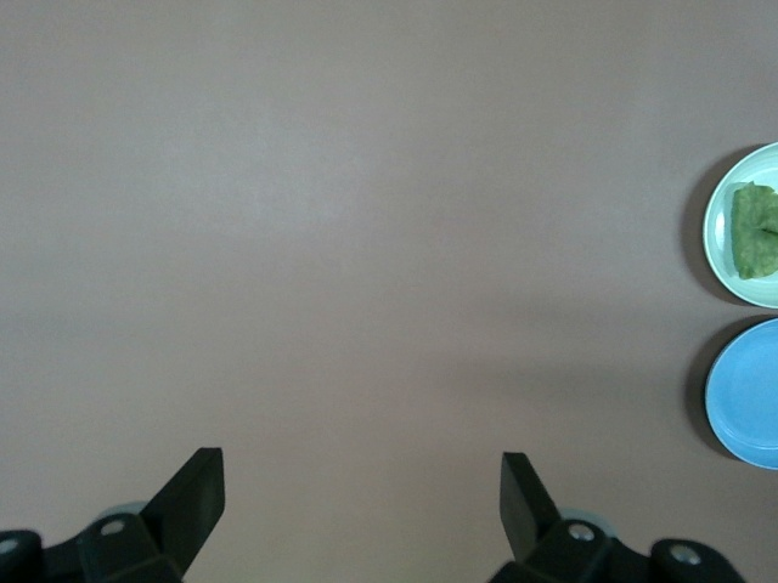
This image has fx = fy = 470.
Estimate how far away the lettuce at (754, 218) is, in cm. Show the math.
Physical size ~ 11.5 cm
Endpoints: (754, 184), (754, 278)
Size in pixels = 278 - 184 = 94 px
Distance from the camera = focal length * physical size / size in pixels = 470 * 11.5 / 94 = 57.5 cm
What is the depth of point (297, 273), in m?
0.608
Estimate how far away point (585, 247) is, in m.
0.591
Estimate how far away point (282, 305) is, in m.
0.615
